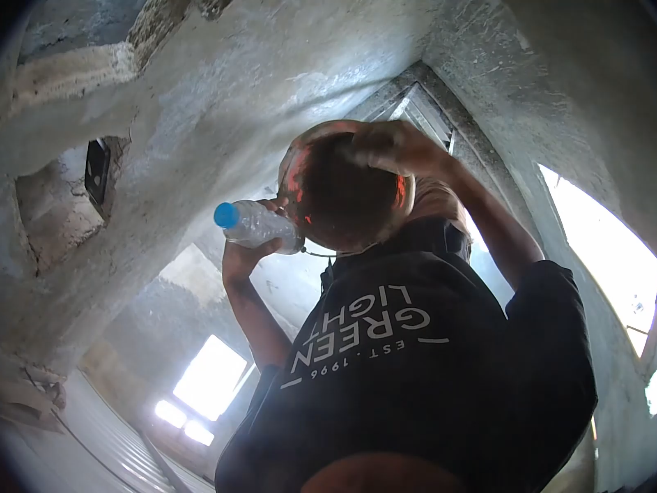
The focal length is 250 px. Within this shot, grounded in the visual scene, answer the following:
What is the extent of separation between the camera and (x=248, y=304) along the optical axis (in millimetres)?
407

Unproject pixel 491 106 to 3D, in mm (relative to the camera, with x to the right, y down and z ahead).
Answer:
(1007, -879, 1156)

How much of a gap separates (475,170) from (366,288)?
7.996 ft

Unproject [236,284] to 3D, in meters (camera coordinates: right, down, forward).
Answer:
(-0.152, 0.063, 0.393)

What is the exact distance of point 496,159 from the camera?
6.366 ft

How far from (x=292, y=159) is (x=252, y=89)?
0.745 ft

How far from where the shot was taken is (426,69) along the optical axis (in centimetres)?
170.4

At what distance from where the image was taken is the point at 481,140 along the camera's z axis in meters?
1.866

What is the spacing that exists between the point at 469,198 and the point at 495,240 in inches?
3.00

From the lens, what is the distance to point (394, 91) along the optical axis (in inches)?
75.08

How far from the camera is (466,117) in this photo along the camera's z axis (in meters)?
1.826

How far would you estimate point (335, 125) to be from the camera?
44.7 cm

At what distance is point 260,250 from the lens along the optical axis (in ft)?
1.194

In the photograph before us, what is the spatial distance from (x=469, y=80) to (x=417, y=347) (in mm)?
1639

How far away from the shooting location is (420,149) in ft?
0.951

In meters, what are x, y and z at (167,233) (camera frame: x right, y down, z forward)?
(-0.699, -0.057, 0.936)
